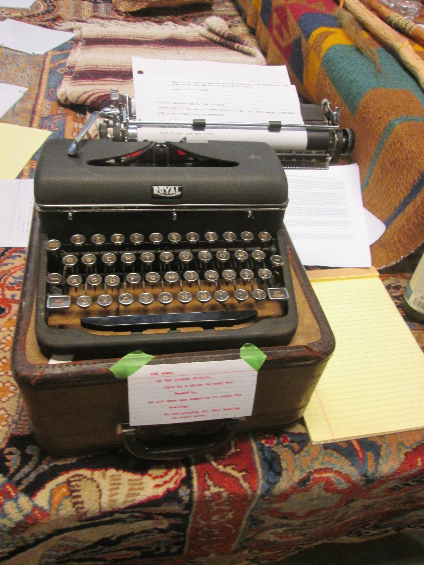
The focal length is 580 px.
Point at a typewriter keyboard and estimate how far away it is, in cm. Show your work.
Pixel: (164, 280)
Endpoints: (47, 283), (283, 278)
Span in the image = √((283 − 47)² + (283 − 278)²) = 236 px
True span ≈ 25.3 cm
Distance = focal length × true span ÷ span in the image = 580 × 25.3 ÷ 236 = 62.2 cm
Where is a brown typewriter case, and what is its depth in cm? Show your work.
Pixel: (104, 396)
Endpoints: (20, 390), (325, 362)
Span in the image = √((325 − 20)² + (390 − 362)²) = 306 px
True span ≈ 30.1 cm
Distance = focal length × true span ÷ span in the image = 580 × 30.1 ÷ 306 = 57.1 cm
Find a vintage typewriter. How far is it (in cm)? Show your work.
Pixel: (165, 241)
Endpoints: (39, 275), (351, 148)
Span in the image = √((351 − 39)² + (275 − 148)²) = 337 px
True span ≈ 36.0 cm
Distance = focal length × true span ÷ span in the image = 580 × 36.0 ÷ 337 = 62.0 cm
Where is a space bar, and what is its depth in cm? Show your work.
Pixel: (169, 320)
Endpoints: (80, 323), (255, 317)
Span in the image = √((255 − 80)² + (323 − 317)²) = 175 px
True span ≈ 17.2 cm
Distance = focal length × true span ÷ span in the image = 580 × 17.2 ÷ 175 = 57.0 cm
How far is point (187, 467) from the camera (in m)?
0.623
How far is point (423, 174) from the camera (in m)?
0.757
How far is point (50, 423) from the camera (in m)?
0.559
